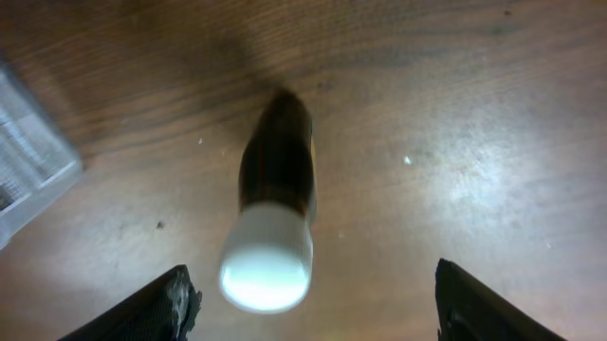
Relative to the jaws, the side-to-side position of the white cap at <266, 257> is 1 centimetre to the left.
